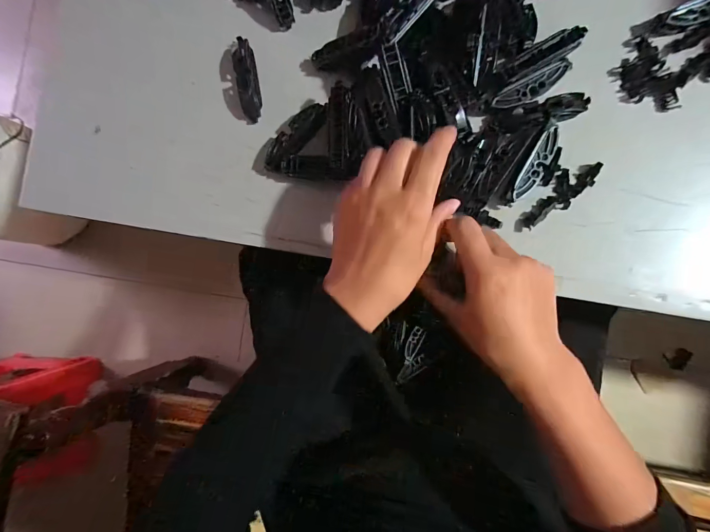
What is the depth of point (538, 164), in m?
0.300
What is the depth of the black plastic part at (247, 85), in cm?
33.6
